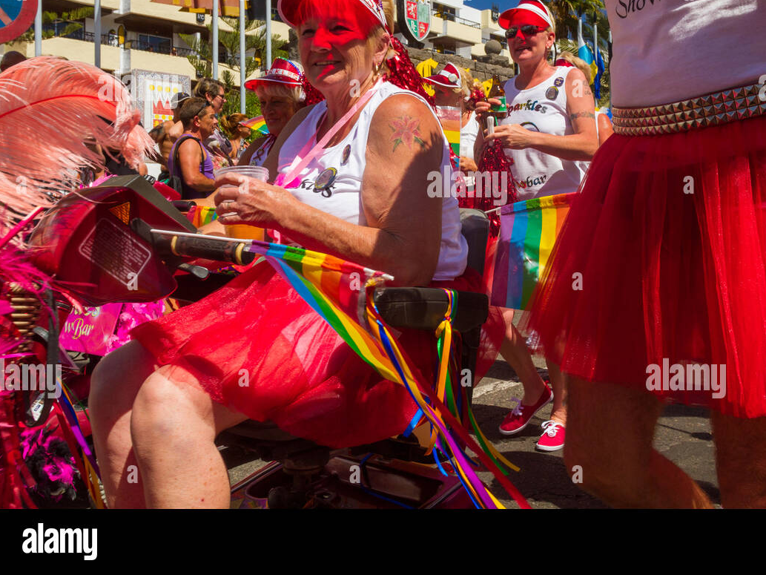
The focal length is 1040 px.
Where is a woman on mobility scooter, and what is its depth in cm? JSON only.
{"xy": [260, 305], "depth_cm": 186.6}
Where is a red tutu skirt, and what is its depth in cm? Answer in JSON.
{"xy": [294, 360], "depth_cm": 176.3}
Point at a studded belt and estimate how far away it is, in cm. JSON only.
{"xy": [736, 103], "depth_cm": 152.4}
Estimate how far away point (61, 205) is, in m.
1.611
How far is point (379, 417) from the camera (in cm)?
179.2
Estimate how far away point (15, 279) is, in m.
1.537
